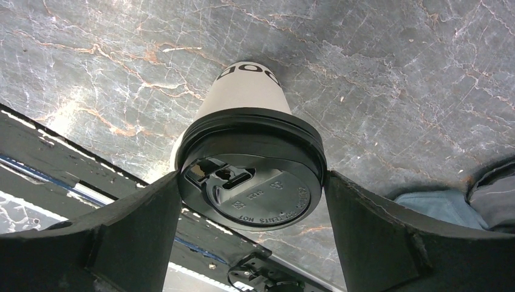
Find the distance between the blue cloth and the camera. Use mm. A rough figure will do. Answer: 314 mm
